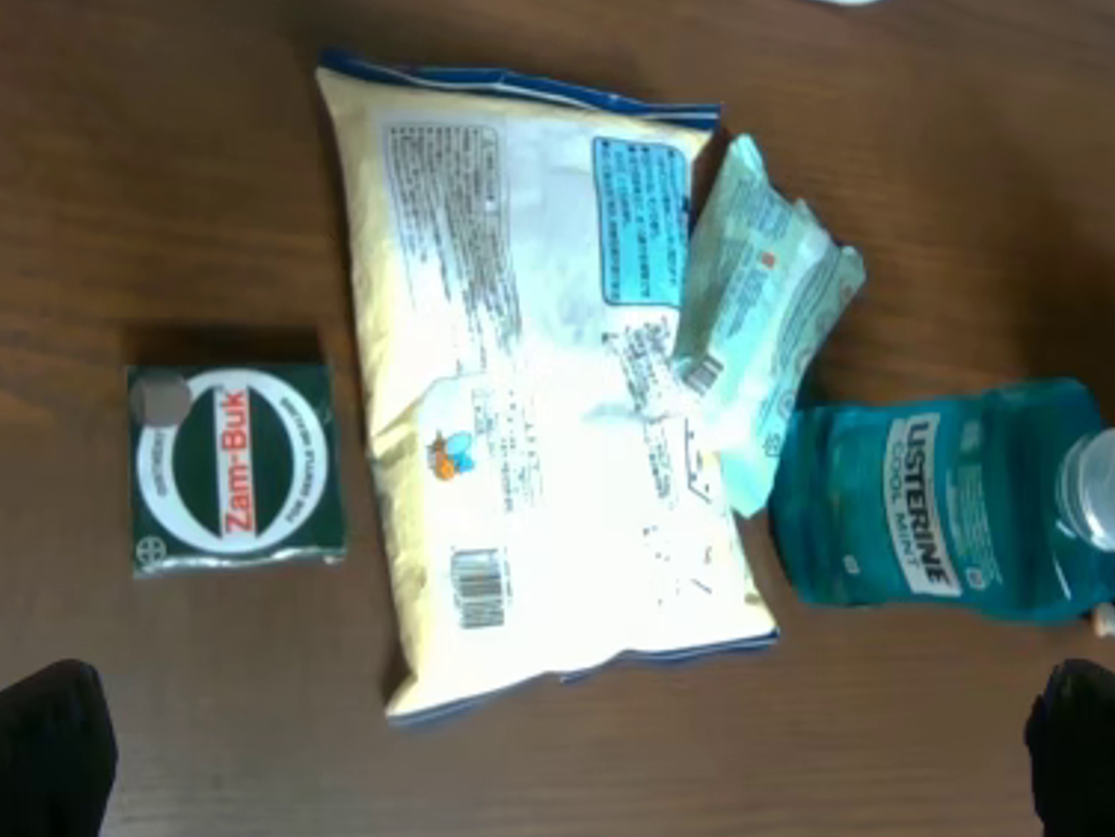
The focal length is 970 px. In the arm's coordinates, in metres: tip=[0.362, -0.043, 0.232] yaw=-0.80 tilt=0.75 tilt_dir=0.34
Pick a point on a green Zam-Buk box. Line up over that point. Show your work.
Green Zam-Buk box: at (235, 422)
Where the gripper would land: (293, 621)
Gap right in the picture ≈ -0.023 m
Gap up in the picture ≈ 0.060 m
Picture right, in the arm's axes = (cos(yaw), sin(yaw)) = (cos(-0.80), sin(-0.80)) = (0.697, -0.717)
Picture up, in the arm's axes = (-sin(yaw), cos(yaw)) = (0.717, 0.697)
Move = gap right * picture right + gap up * picture up = -0.023 * (0.697, -0.717) + 0.060 * (0.717, 0.697) = (0.027, 0.058) m
Goal = tip + move = (0.362, -0.043) + (0.027, 0.058) = (0.389, 0.015) m
Distance to move = sqrt(0.027^2 + 0.058^2) = 0.064 m
Lined up before moving (within 0.02 m)? 0.064 >= 0.02, so no
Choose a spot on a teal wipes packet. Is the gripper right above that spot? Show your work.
Teal wipes packet: at (775, 277)
Where the gripper would land: (293, 621)
Gap right in the picture ≈ 0.164 m
Gap up in the picture ≈ 0.125 m
Picture right, in the arm's axes = (cos(yaw), sin(yaw)) = (cos(-0.80), sin(-0.80)) = (0.697, -0.717)
Picture up, in the arm's axes = (-sin(yaw), cos(yaw)) = (0.717, 0.697)
Move = gap right * picture right + gap up * picture up = 0.164 * (0.697, -0.717) + 0.125 * (0.717, 0.697) = (0.204, -0.030) m
Goal = tip + move = (0.362, -0.043) + (0.204, -0.030) = (0.566, -0.073) m
Distance to move = sqrt(0.204^2 + (-0.030)^2) = 0.206 m
Lined up (within 0.02 m)? 0.206 >= 0.02, so no
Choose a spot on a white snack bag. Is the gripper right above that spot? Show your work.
White snack bag: at (517, 173)
Where the gripper would land: (293, 621)
Gap right in the picture ≈ 0.051 m
Gap up in the picture ≈ 0.136 m
Picture right, in the arm's axes = (cos(yaw), sin(yaw)) = (cos(-0.80), sin(-0.80)) = (0.697, -0.717)
Picture up, in the arm's axes = (-sin(yaw), cos(yaw)) = (0.717, 0.697)
Move = gap right * picture right + gap up * picture up = 0.051 * (0.697, -0.717) + 0.136 * (0.717, 0.697) = (0.133, 0.058) m
Goal = tip + move = (0.362, -0.043) + (0.133, 0.058) = (0.495, 0.015) m
Distance to move = sqrt(0.133^2 + 0.058^2) = 0.145 m
Lined up (within 0.02 m)? 0.145 >= 0.02, so no
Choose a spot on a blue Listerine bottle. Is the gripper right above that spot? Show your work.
Blue Listerine bottle: at (974, 500)
Where the gripper would land: (293, 621)
Gap right in the picture ≈ 0.185 m
Gap up in the picture ≈ 0.038 m
Picture right, in the arm's axes = (cos(yaw), sin(yaw)) = (cos(-0.80), sin(-0.80)) = (0.697, -0.717)
Picture up, in the arm's axes = (-sin(yaw), cos(yaw)) = (0.717, 0.697)
Move = gap right * picture right + gap up * picture up = 0.185 * (0.697, -0.717) + 0.038 * (0.717, 0.697) = (0.156, -0.106) m
Goal = tip + move = (0.362, -0.043) + (0.156, -0.106) = (0.518, -0.149) m
Distance to move = sqrt(0.156^2 + (-0.106)^2) = 0.189 m
Lined up (within 0.02 m)? 0.189 >= 0.02, so no
